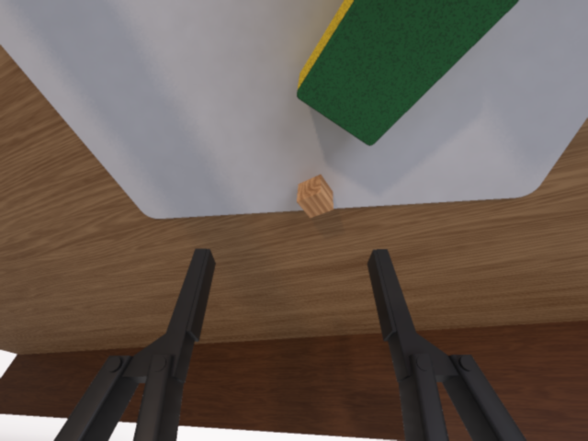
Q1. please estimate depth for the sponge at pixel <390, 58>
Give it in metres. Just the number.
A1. 0.142

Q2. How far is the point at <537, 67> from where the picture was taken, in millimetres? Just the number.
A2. 170

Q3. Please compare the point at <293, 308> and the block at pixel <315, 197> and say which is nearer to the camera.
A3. block at pixel <315, 197>

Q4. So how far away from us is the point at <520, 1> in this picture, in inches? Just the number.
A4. 5.8

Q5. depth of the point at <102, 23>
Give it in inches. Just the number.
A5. 6.6

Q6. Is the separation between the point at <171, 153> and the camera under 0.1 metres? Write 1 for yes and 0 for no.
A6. 0

